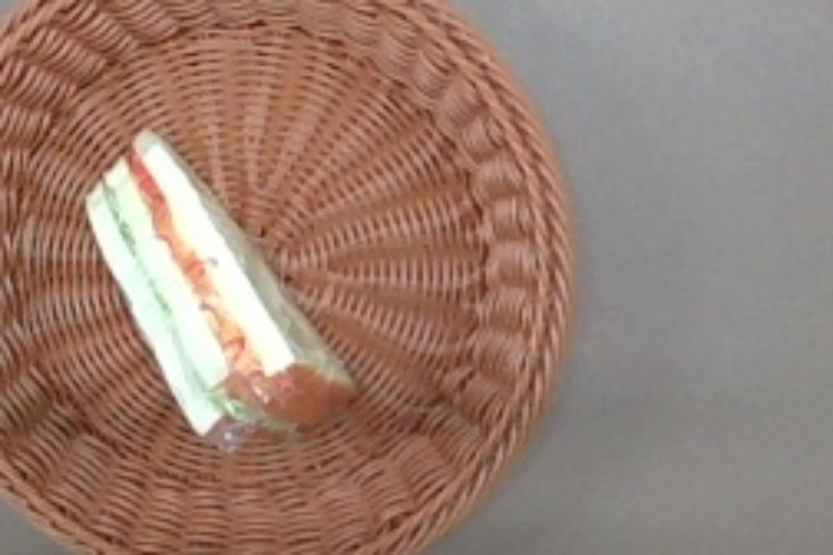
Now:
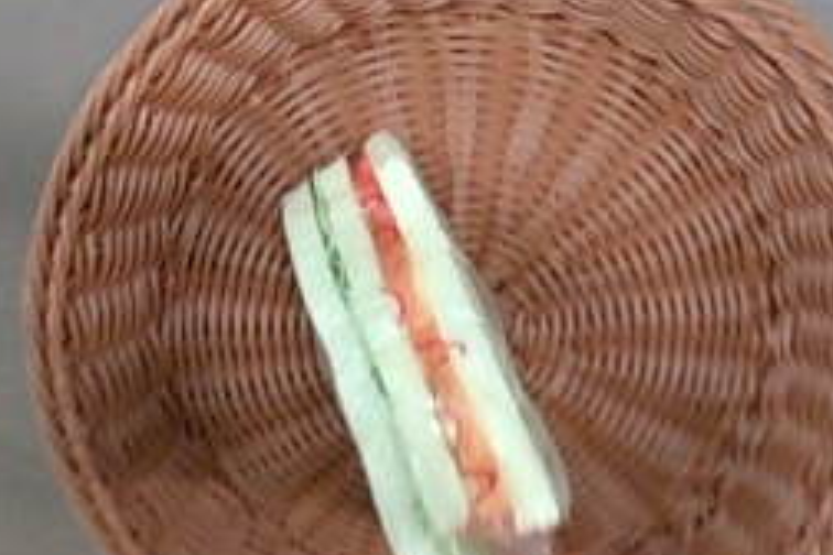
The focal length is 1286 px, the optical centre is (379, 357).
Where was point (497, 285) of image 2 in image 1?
[260, 230]
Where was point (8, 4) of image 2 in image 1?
out of view
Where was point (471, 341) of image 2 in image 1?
[220, 256]
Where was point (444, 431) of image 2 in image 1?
[206, 319]
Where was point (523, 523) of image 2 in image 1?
[269, 368]
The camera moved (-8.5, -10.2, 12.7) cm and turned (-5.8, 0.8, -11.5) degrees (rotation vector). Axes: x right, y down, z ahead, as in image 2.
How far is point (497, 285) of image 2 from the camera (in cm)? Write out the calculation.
Same point in image 1: (260, 230)
Lens distortion: small
With the camera's turn undone = (260, 230) rotated by (5.8, -0.8, 11.5) degrees = (281, 74)
Parallax in x = 281 - 497 = -216 px
Pixels from centre = 281 - 379 = -98 px
Depth = (focal length × move right - pixels from centre × move ahead) / parallax = (1286 × (-8.5) - (-98) × 12.7) / (-216) = (-10931 - (-1244.6)) / (-216) = -9686.4 / (-216) = 44.8 cm
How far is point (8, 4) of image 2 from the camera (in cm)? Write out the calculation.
Same point in image 1: out of view, so can't triangulate
Depth ≈ 45.0 cm
